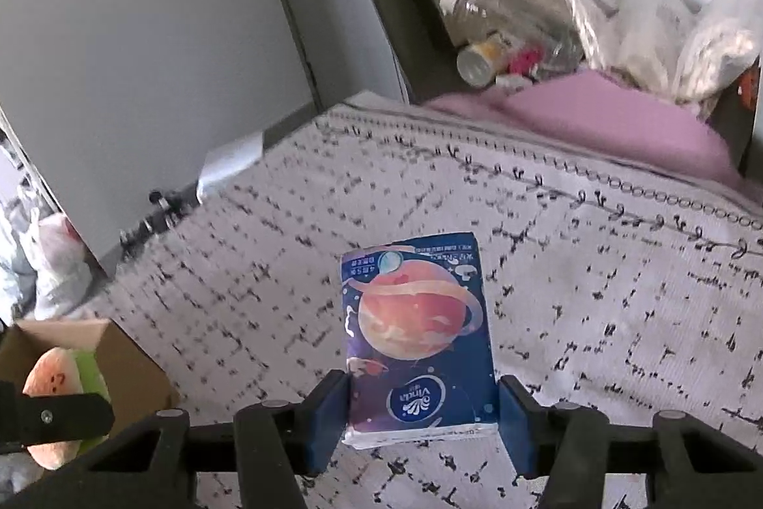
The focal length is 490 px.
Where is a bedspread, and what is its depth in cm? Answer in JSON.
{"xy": [638, 290], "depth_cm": 31.4}
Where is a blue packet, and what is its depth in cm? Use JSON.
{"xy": [414, 302], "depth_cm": 15.1}
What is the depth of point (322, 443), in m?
0.098
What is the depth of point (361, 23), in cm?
124.3
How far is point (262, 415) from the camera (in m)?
0.089
